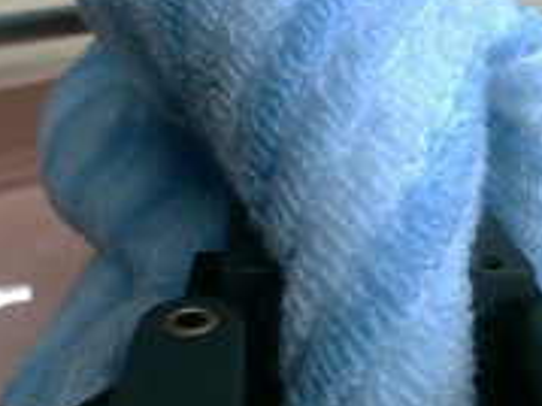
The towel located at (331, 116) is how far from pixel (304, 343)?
Straight-line distance, pixel (304, 343) to the towel located at (331, 116): 2.7 cm.
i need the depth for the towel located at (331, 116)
The z-distance from the camera to the towel located at (331, 116) is 7.9 cm.
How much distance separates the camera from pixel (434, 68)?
From where the picture was taken, pixel (434, 68) is about 8.0 cm away.
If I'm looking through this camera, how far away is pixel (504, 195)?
Judging by eye, pixel (504, 195) is 10.0 cm from the camera.
